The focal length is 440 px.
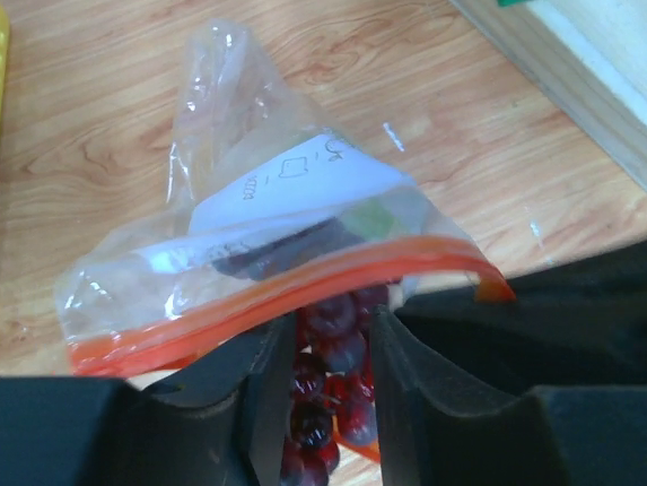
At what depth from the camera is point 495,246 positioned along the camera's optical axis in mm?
360

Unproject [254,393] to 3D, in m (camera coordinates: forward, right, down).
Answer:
(0.075, -0.012, 0.026)

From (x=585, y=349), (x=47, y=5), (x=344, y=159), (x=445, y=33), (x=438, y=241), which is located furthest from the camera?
(x=445, y=33)

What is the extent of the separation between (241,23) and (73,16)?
0.374 ft

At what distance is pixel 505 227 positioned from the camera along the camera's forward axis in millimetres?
361

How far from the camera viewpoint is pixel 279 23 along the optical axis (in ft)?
1.088

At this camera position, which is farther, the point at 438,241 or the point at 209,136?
the point at 209,136

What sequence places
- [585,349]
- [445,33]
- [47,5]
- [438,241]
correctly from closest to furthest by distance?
[585,349]
[438,241]
[47,5]
[445,33]

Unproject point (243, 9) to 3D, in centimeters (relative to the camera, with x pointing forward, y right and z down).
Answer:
(32.8, -5.9, -17.1)

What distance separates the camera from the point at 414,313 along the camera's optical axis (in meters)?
0.127

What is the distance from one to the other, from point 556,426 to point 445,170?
339 mm

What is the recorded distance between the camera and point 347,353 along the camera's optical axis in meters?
0.170

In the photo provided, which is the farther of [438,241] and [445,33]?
[445,33]

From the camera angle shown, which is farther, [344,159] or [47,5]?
[47,5]

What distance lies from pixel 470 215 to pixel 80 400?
0.353 m

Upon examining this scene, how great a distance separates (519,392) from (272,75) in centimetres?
29.0

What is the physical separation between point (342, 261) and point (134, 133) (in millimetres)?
263

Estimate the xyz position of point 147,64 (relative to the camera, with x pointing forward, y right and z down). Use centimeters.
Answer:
(31.9, -12.6, -12.7)

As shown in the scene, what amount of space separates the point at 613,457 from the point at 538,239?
14.66 inches

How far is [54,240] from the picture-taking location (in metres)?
0.313

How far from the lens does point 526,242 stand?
36.4 cm

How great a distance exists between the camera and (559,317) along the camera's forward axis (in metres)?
0.090

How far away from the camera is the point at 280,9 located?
1.087 feet
